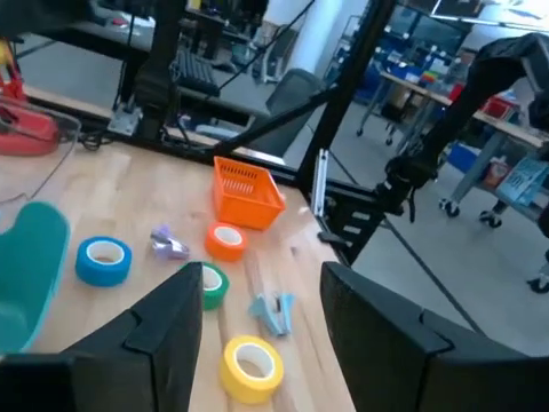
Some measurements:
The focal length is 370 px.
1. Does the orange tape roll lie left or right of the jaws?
Left.
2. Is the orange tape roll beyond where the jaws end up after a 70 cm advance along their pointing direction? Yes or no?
No.
